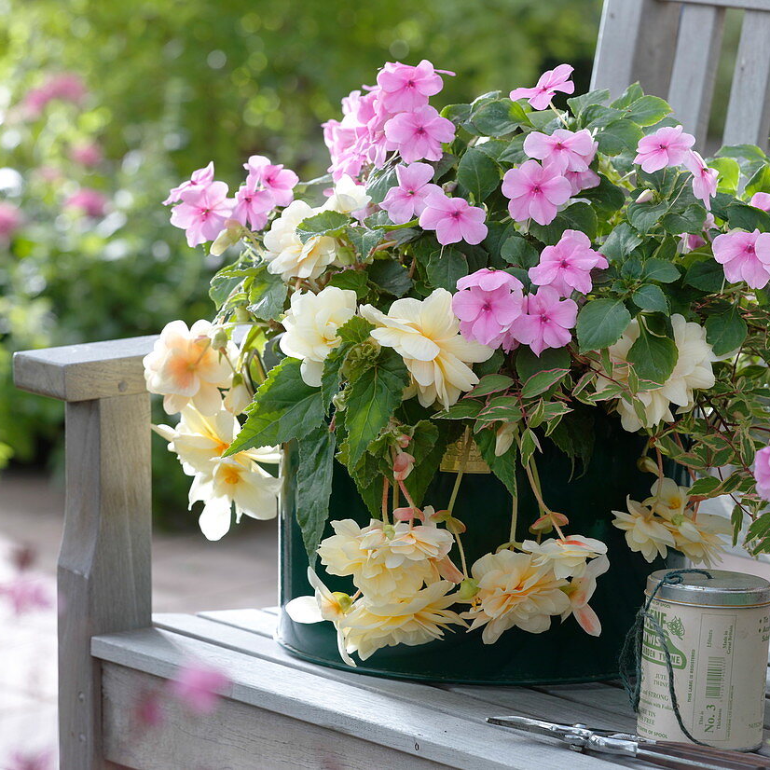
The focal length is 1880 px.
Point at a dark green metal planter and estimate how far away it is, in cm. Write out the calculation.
Pixel: (481, 541)
Edge pixels: (281, 620), (662, 562)
Span in pixels = √((662 − 281)² + (620 − 562)²) = 385 px
True span ≈ 29.7 cm
Distance from the camera = focal length × true span / span in pixels = 1880 × 29.7 / 385 = 145.0 cm
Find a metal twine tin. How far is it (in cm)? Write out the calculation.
Pixel: (706, 657)
Edge pixels: (701, 741), (711, 571)
Span in pixels = √((711 − 701)² + (741 − 571)²) = 170 px
True span ≈ 12.1 cm
Distance from the camera = focal length × true span / span in pixels = 1880 × 12.1 / 170 = 133.8 cm
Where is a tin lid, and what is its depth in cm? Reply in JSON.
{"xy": [712, 588], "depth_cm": 132.1}
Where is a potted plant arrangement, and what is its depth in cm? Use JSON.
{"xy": [508, 362], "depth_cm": 138.4}
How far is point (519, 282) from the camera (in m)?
1.316
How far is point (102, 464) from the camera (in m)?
1.545
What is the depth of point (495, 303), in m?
1.318
